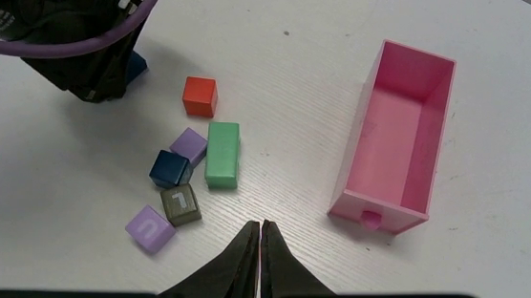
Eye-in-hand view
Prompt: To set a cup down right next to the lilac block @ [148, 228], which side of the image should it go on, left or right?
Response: left

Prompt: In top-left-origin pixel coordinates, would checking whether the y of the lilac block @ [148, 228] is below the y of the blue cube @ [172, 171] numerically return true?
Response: no

